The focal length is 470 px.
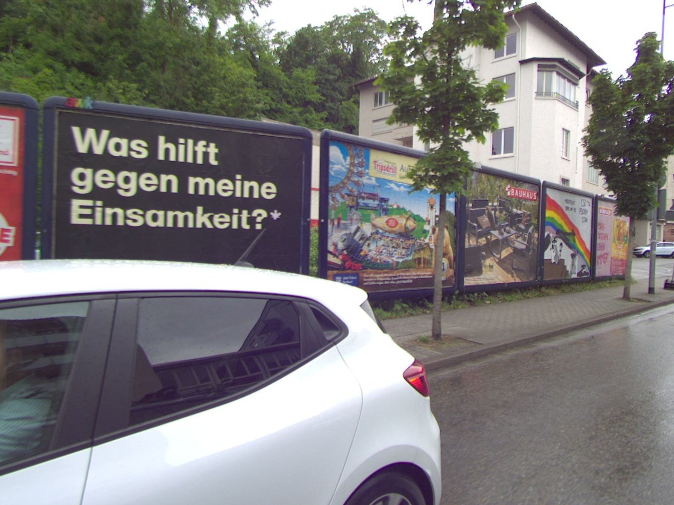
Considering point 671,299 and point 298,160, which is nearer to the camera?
point 298,160

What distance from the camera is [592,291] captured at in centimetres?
1401

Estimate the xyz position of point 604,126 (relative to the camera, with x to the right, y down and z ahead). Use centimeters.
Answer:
(699, -319, 1220)

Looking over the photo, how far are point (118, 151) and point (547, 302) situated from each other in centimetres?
961

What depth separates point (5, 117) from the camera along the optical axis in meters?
6.24

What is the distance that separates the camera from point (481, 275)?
10947 millimetres

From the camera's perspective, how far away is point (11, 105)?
20.5ft

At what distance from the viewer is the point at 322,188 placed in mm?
7759

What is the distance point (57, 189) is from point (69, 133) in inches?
30.1

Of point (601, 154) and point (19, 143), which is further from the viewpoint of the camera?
point (601, 154)

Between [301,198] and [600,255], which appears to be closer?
[301,198]

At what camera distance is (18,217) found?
6339 millimetres

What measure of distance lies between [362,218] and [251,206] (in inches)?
80.6

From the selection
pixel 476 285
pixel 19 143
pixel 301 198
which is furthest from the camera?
pixel 476 285

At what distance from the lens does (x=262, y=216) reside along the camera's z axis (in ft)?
24.8

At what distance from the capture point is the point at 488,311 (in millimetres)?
9586

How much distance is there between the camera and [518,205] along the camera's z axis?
39.2 feet

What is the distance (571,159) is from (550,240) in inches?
1071

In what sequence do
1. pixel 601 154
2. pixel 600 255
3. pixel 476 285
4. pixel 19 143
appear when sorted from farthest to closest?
1. pixel 600 255
2. pixel 601 154
3. pixel 476 285
4. pixel 19 143

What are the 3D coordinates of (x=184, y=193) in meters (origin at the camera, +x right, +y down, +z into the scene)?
(-2.30, -0.85, 7.07)

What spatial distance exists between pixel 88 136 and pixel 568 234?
12779mm

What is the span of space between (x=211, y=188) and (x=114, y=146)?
1437 millimetres

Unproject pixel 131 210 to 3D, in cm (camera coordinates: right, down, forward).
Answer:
(-297, -59, 682)
